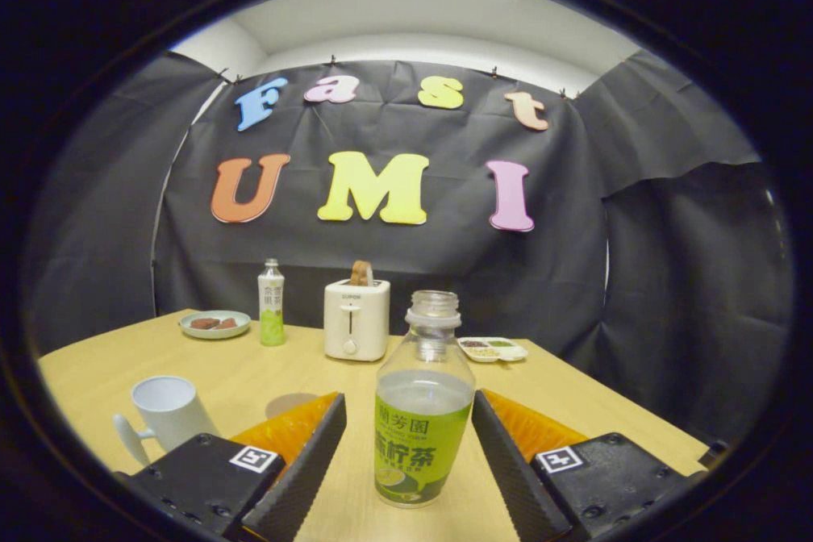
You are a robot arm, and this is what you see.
### If the gripper always grabs whichever remaining object is closest to the camera, would it grab the white toaster earlier than the bottle at (425, 377)?
No

### To get the white toaster sharp after focusing on the bottle at (425, 377), would the focus have to move farther out?
Yes

